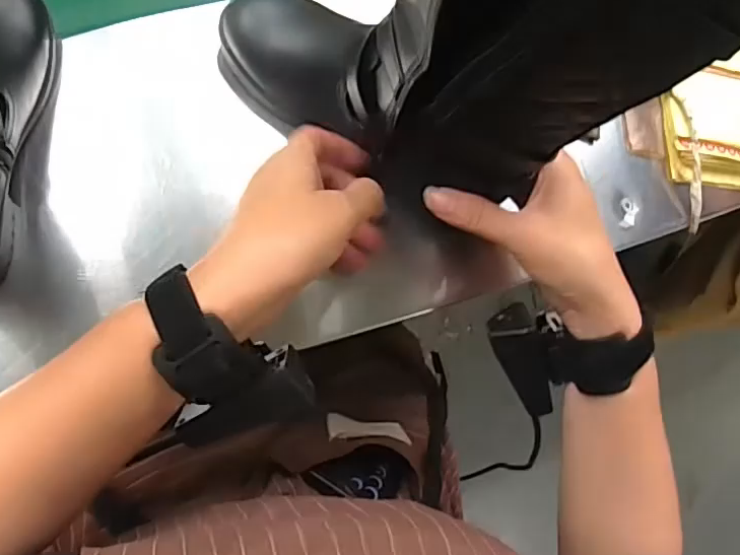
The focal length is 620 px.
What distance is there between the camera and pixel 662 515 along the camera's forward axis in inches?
13.84

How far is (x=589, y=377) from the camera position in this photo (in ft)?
1.135

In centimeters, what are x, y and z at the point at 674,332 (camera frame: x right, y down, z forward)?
(56.0, 9.7, 103.4)

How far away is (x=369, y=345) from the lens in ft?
1.784

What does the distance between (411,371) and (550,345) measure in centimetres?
21.2

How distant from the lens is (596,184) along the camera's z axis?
45.2 centimetres

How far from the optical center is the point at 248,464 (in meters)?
0.383

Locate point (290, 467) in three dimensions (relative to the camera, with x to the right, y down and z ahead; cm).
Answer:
(-4.9, 12.4, 39.0)

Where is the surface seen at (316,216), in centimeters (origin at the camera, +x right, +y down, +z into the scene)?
(-2.4, -2.7, 28.0)

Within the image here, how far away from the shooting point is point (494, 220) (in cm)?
33.1

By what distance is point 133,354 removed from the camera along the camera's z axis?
0.840 feet

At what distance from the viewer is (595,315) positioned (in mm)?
330

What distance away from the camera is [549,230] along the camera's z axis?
1.064 ft
